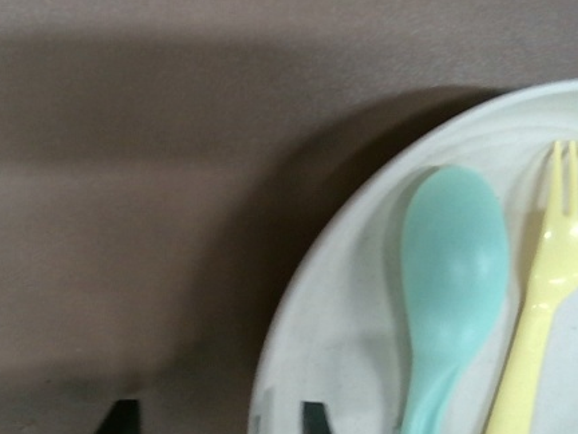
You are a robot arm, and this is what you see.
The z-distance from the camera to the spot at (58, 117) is 0.127 m.
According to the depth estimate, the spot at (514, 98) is 0.151 m from the camera.
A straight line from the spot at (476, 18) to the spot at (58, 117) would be 0.122 m long.
